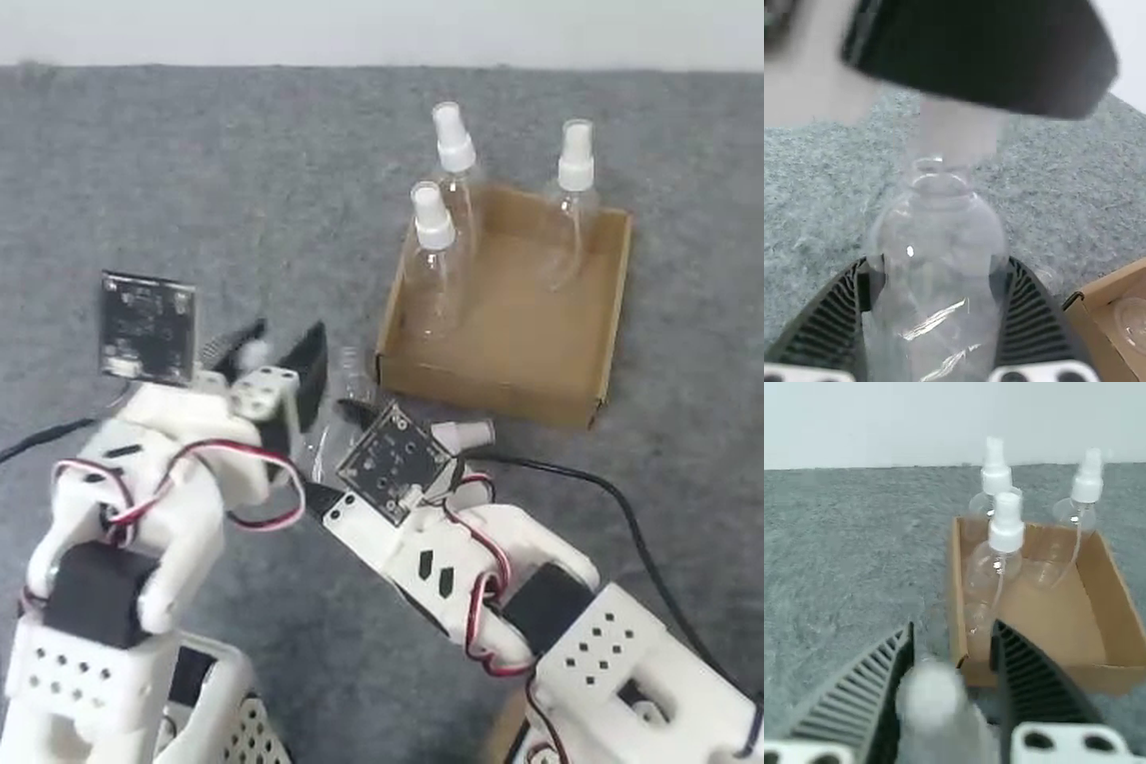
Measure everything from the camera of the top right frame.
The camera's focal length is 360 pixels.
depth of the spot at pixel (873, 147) It's roughly 0.283 m from the lens.
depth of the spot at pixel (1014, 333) It's roughly 0.089 m from the lens.
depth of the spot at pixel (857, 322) It's roughly 0.094 m from the lens.
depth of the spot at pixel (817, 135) It's roughly 0.281 m from the lens.
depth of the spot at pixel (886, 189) It's roughly 0.260 m from the lens.
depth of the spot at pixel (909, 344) It's roughly 0.127 m from the lens.
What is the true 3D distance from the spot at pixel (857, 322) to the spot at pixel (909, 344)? Just about 0.040 m.
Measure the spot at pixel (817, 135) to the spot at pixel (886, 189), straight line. Best guess: 0.074 m.
